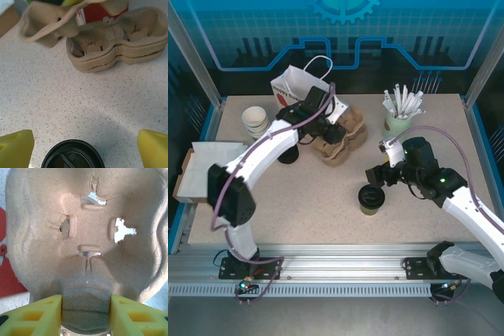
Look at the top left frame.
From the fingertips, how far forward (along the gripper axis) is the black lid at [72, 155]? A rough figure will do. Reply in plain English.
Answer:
To be level with the black lid at [72, 155], the gripper must still advance 5 centimetres.
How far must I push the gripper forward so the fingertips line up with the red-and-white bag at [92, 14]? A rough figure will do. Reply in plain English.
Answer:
In the pointing direction, the distance still to close between the jaws and the red-and-white bag at [92, 14] is 30 centimetres.
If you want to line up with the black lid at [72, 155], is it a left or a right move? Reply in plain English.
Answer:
The lateral correction needed for the black lid at [72, 155] is to the left.
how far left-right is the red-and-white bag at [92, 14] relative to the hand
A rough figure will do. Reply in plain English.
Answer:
Centering the tool tip on the red-and-white bag at [92, 14] calls for a sideways translation of 2 centimetres to the right.
